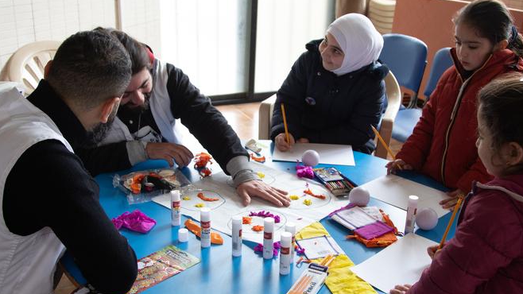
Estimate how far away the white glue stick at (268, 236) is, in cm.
133.8
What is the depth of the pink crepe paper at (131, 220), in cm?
149.4
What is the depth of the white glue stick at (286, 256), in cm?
129.4
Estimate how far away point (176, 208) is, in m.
1.489
